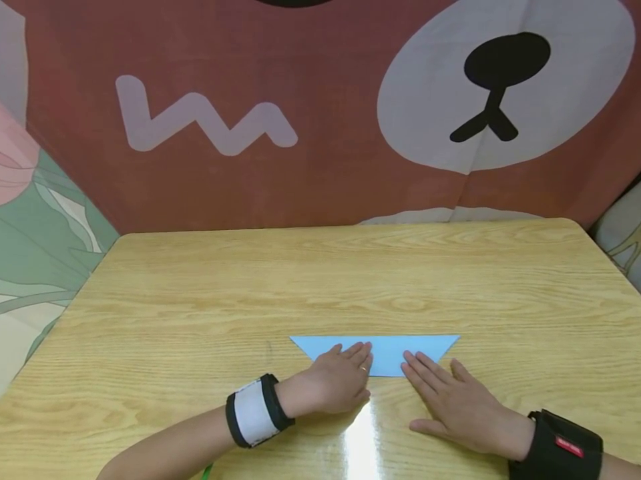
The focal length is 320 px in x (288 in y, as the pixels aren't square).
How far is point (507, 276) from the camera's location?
56.2 cm

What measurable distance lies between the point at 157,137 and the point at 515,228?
0.707 metres

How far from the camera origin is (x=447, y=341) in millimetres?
480

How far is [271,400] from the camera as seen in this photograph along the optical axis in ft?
1.077

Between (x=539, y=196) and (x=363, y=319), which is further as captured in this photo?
(x=539, y=196)

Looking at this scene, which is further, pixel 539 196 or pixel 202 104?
pixel 539 196

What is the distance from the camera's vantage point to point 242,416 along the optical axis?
32.0cm

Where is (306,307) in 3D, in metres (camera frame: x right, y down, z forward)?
(-0.024, 0.130, 0.549)

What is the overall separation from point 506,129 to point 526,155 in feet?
0.243

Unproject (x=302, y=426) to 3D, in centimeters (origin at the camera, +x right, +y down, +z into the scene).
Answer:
(-2.3, 26.1, 39.7)

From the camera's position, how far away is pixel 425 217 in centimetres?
65.8

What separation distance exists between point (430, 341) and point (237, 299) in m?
0.337

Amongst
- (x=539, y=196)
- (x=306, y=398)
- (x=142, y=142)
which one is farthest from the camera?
(x=539, y=196)

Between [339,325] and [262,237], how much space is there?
0.938 ft

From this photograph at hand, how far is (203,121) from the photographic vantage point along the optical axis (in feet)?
1.661

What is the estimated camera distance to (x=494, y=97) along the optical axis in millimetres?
451

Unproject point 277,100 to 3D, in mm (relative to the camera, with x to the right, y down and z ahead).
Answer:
(-63, -230, 467)

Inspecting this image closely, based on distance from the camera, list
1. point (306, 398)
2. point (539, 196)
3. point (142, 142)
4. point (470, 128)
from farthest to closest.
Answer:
point (539, 196)
point (142, 142)
point (470, 128)
point (306, 398)

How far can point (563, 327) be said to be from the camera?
1.585 ft

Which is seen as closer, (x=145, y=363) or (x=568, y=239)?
(x=145, y=363)

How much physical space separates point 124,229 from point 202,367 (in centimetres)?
44.1

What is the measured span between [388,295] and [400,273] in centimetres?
6.1

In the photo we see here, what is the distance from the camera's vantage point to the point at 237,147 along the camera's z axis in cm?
53.1
